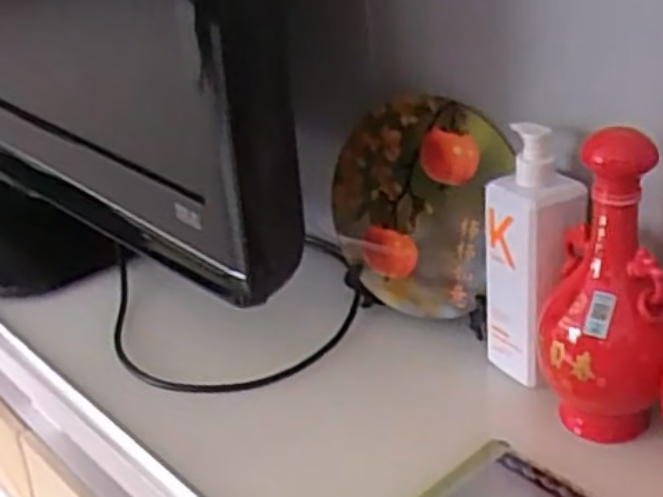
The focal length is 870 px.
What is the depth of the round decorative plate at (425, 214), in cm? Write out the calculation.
Edge pixels: (425, 93), (425, 318)
True span ≈ 19.6 cm
Span in the image = 318 − 93 = 225 px
Depth = focal length × true span / span in the image = 870 × 19.6 / 225 = 75.8 cm
